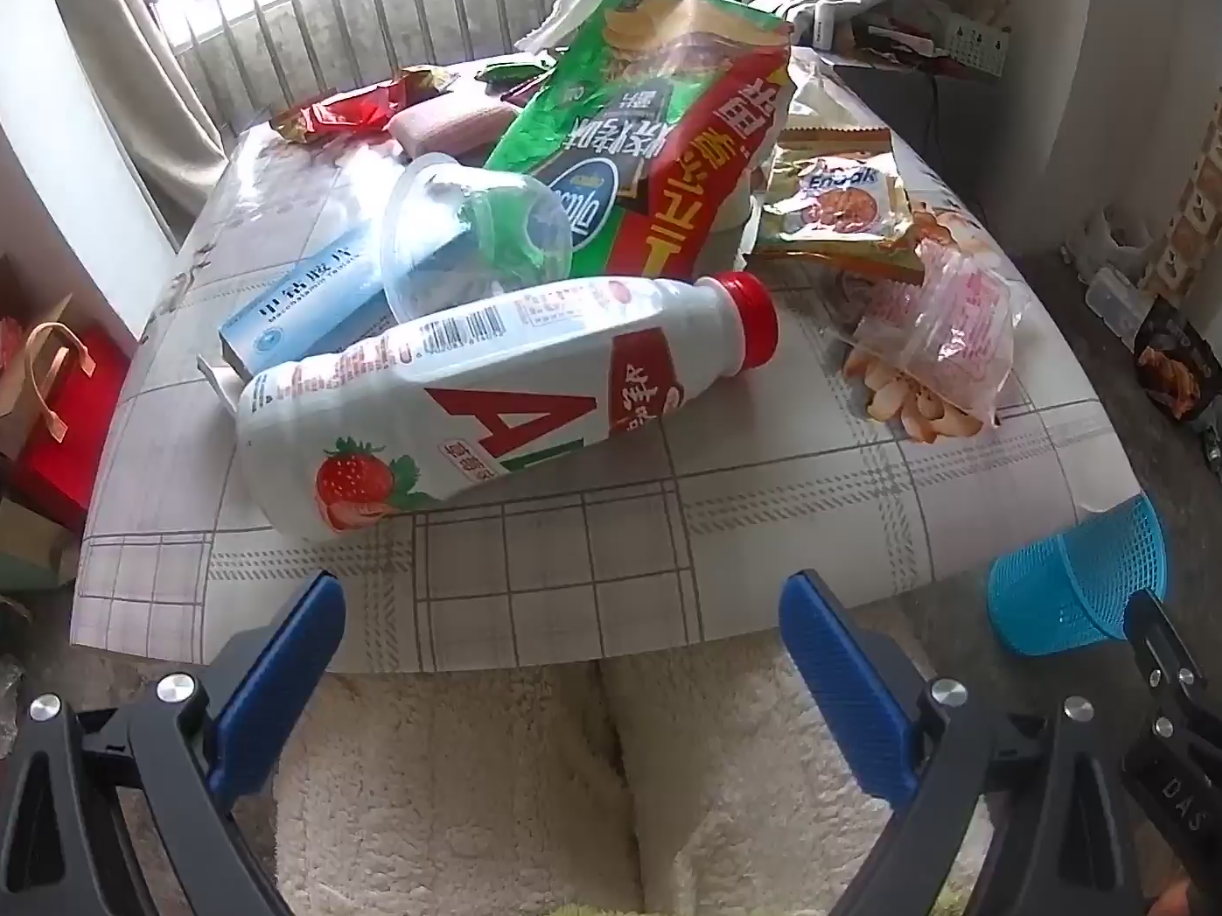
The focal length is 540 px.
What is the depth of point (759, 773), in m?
0.16
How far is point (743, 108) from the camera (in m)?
0.21
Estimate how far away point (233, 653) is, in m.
0.07
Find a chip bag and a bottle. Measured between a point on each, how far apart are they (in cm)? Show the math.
Chip bag: pixel (659, 108), depth ≈ 22.5 cm
Bottle: pixel (465, 396), depth ≈ 16.3 cm
Gap across the image ≈ 16.6 cm
Depth gap = 22.5 − 16.3 = 6.2 cm
Total distance = √(gap across the image² + depth gap²) = √(16.6² + 6.2²) = 17.7 cm
